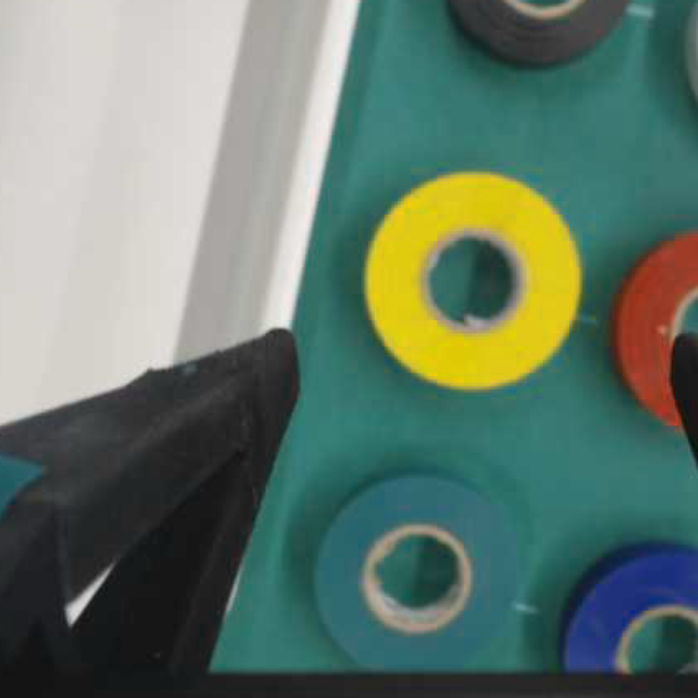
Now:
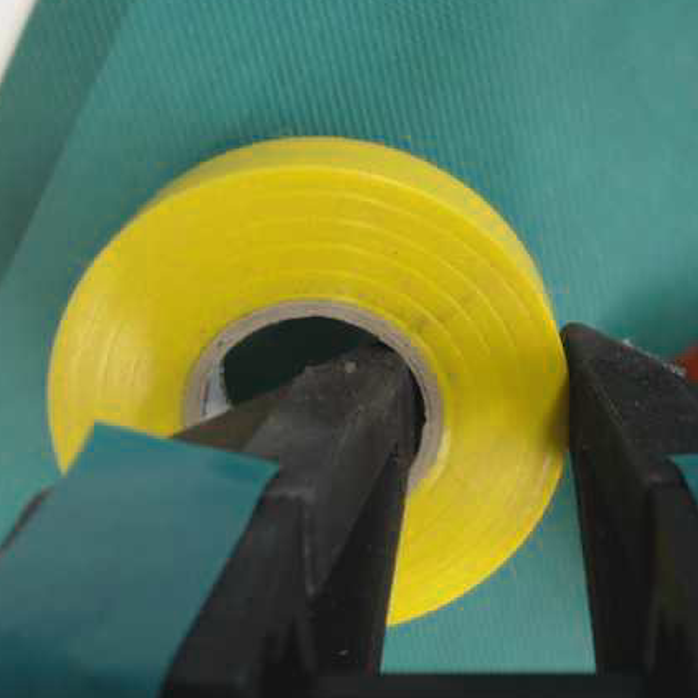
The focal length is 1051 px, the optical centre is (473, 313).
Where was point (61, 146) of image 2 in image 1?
[329, 254]
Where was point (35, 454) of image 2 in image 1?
[345, 401]
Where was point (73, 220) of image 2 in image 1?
[340, 285]
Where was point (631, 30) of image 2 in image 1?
[549, 137]
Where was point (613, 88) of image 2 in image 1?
[550, 162]
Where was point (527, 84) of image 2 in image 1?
[513, 172]
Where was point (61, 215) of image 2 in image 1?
[335, 284]
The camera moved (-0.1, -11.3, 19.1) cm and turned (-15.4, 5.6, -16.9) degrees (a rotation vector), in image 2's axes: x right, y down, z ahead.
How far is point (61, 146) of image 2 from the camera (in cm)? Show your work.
In image 1: (329, 254)
Lens distortion: small
With the camera's turn undone = (329, 254) rotated by (15.4, -5.6, 16.9) degrees = (281, -100)
Shift in y = -100 − 146 = -246 px
Pixels from centre = -100 − 313 = -413 px
Depth = (focal length × move down − pixels from centre × move ahead) / shift = (1051 × (-11.3) − (-413) × 19.1) / (-246) = (-11876.3 − (-7888.3)) / (-246) = -3988 / (-246) = 16.2 cm
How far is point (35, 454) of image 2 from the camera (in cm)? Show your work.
In image 1: (345, 401)
Lens distortion: small
With the camera's turn undone = (345, 401) rotated by (15.4, -5.6, 16.9) degrees = (258, 60)
Shift in y = 60 − 454 = -394 px
Pixels from centre = 60 − 313 = -253 px
Depth = (focal length × move down − pixels from centre × move ahead) / shift = (1051 × (-11.3) − (-253) × 19.1) / (-394) = (-11876.3 − (-4832.3)) / (-394) = -7044 / (-394) = 17.9 cm
